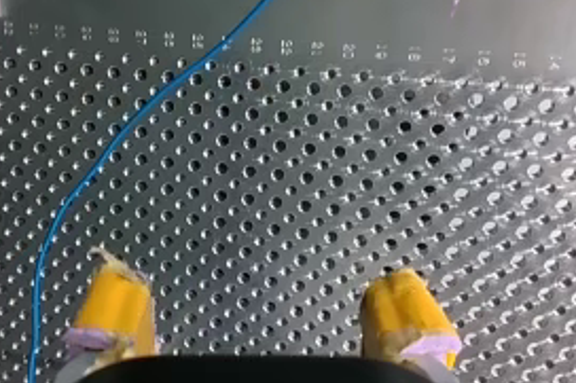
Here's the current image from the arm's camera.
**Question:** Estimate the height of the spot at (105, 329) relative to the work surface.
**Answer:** 320 millimeters.

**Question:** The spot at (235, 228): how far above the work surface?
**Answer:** 0 millimeters.

